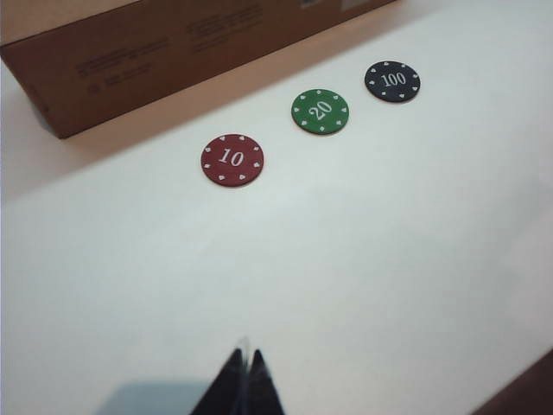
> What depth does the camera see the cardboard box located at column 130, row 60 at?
Approx. 231 mm.
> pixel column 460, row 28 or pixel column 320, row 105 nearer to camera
Pixel column 320, row 105.
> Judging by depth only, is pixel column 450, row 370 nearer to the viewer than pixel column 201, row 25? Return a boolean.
True
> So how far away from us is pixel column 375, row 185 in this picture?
Approx. 235 mm.
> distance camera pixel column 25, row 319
Approx. 191 mm.
